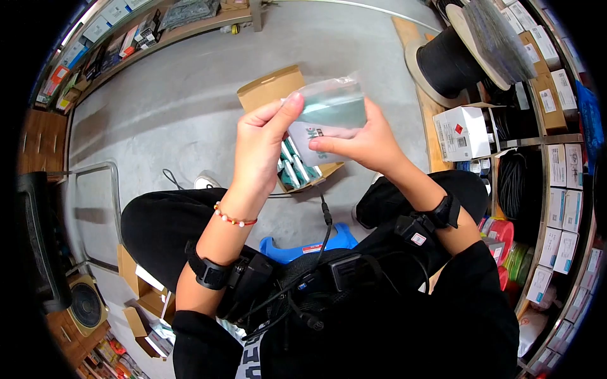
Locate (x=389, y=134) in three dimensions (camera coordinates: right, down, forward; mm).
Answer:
(85, -63, 193)

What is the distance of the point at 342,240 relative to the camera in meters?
0.521

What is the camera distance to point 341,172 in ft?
2.078

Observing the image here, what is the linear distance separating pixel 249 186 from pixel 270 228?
1.540 ft

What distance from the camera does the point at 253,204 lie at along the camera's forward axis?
0.184 meters

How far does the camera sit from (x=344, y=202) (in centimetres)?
64.7

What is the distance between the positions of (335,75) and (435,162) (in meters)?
0.518

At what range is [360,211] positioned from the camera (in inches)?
22.31

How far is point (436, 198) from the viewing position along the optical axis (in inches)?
8.11

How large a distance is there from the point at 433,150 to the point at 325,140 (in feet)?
2.233

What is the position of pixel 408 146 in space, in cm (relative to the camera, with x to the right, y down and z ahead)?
(37.0, -17.6, 66.6)

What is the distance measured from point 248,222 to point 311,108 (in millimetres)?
130

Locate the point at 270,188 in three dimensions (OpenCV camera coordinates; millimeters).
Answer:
(-43, -4, 198)

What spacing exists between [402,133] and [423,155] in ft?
0.432

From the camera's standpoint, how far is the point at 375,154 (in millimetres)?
189

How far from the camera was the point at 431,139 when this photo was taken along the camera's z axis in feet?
2.173

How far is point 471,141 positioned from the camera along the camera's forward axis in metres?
0.489

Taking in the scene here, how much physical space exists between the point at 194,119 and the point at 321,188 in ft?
1.676
